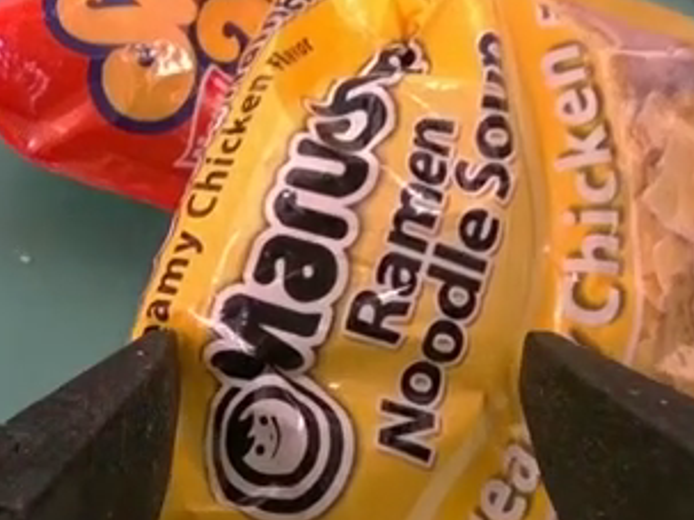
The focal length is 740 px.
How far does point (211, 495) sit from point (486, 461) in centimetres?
3.8

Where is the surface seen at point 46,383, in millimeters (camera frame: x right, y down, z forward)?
(-55, 23, 132)

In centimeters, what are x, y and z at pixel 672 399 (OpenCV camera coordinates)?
(3.6, 1.5, 8.5)

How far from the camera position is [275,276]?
0.103m

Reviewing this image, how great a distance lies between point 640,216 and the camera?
0.117m

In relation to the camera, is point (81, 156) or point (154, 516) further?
point (81, 156)

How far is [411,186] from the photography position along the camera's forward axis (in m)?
0.108

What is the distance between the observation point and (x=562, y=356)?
0.098 metres

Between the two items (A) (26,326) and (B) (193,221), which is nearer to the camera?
(B) (193,221)

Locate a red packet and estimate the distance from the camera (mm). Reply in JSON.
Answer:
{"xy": [166, 10], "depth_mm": 142}

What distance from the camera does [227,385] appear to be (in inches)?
3.94

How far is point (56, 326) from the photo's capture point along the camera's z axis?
139mm

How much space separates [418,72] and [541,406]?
0.176ft

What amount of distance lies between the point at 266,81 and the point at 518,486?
72 mm

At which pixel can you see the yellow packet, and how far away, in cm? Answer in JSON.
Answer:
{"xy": [466, 273], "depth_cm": 10.7}

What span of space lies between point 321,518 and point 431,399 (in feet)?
0.071

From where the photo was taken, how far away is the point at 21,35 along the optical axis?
0.131 metres

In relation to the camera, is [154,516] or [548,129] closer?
[154,516]

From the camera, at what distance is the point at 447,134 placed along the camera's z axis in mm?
112
